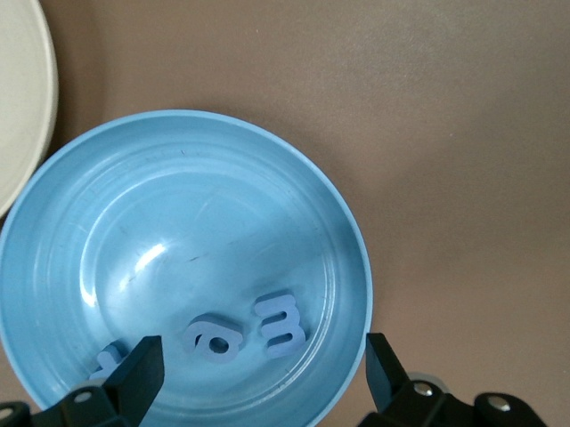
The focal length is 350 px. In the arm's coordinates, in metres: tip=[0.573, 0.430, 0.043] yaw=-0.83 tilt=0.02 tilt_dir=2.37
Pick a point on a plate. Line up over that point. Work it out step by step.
Plate: pixel (179, 222)
Going straight down, the gripper lands at: (269, 309)
Offset right in the image ≈ -0.051 m
Offset up in the image ≈ 0.051 m
Image right, in the arm's axes = (cos(yaw), sin(yaw)) = (cos(-0.83), sin(-0.83)) = (0.675, -0.738)
Image up, in the arm's axes = (-sin(yaw), cos(yaw)) = (0.738, 0.675)
Move = offset right · image right + offset up · image up = -0.051 · (0.675, -0.738) + 0.051 · (0.738, 0.675) = (0.003, 0.072) m
Target = tip + move = (0.573, 0.430) + (0.003, 0.072) = (0.576, 0.502) m
Length of the move = √(0.003² + 0.072²) = 0.072 m
Lined up to begin with (within 0.02 m)? 0.072 ≥ 0.02, so no
